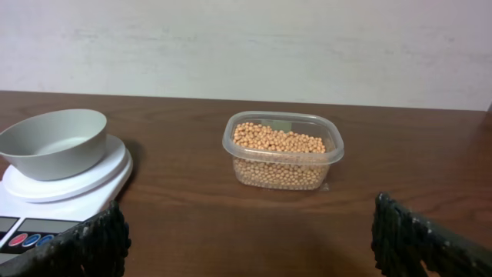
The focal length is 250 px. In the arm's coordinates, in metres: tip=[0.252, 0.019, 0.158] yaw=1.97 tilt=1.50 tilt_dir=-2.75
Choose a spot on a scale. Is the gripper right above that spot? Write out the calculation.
Scale: at (44, 207)
Where the gripper would land: below the image
Gap right in the image ≈ -0.229 m
Gap up in the image ≈ 0.146 m
Image right, in the arm's axes = (cos(yaw), sin(yaw)) = (cos(1.97), sin(1.97)) = (-0.389, 0.921)
Image up, in the arm's axes = (-sin(yaw), cos(yaw)) = (-0.921, -0.389)
Move = gap right · image right + gap up · image up = -0.229 · (-0.389, 0.921) + 0.146 · (-0.921, -0.389) = (-0.045, -0.268) m
Goal = tip + move = (0.252, 0.019) + (-0.045, -0.268) = (0.207, -0.249) m
Length of the move = √((-0.045)² + (-0.268)²) = 0.272 m
Lined up (within 0.02 m)? 0.272 ≥ 0.02, so no
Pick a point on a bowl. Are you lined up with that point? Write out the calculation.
Bowl: at (54, 143)
Where the gripper would land: below the image
Gap right in the image ≈ -0.275 m
Gap up in the image ≈ 0.243 m
Image right, in the arm's axes = (cos(yaw), sin(yaw)) = (cos(1.97), sin(1.97)) = (-0.389, 0.921)
Image up, in the arm's axes = (-sin(yaw), cos(yaw)) = (-0.921, -0.389)
Move = gap right · image right + gap up · image up = -0.275 · (-0.389, 0.921) + 0.243 · (-0.921, -0.389) = (-0.117, -0.348) m
Goal = tip + move = (0.252, 0.019) + (-0.117, -0.348) = (0.135, -0.329) m
Length of the move = √((-0.117)² + (-0.348)²) = 0.367 m
Lined up (within 0.02 m)? 0.367 ≥ 0.02, so no
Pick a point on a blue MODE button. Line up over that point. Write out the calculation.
Blue MODE button: at (33, 238)
Where the gripper would land: below the image
Gap right in the image ≈ -0.217 m
Gap up in the image ≈ 0.107 m
Image right, in the arm's axes = (cos(yaw), sin(yaw)) = (cos(1.97), sin(1.97)) = (-0.389, 0.921)
Image up, in the arm's axes = (-sin(yaw), cos(yaw)) = (-0.921, -0.389)
Move = gap right · image right + gap up · image up = -0.217 · (-0.389, 0.921) + 0.107 · (-0.921, -0.389) = (-0.014, -0.241) m
Goal = tip + move = (0.252, 0.019) + (-0.014, -0.241) = (0.238, -0.222) m
Length of the move = √((-0.014)² + (-0.241)²) = 0.241 m
Lined up before moving (within 0.02 m)? 0.241 ≥ 0.02, so no
